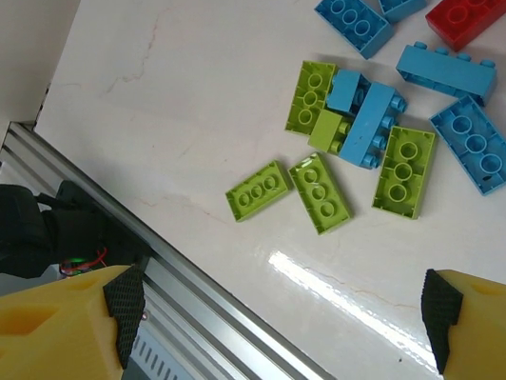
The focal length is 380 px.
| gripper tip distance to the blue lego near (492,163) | 0.21 m |
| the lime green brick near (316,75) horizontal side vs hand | right |
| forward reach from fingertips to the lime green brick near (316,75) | 0.25 m |
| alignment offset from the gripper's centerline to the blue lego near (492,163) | 0.14 m to the right / 0.05 m down |
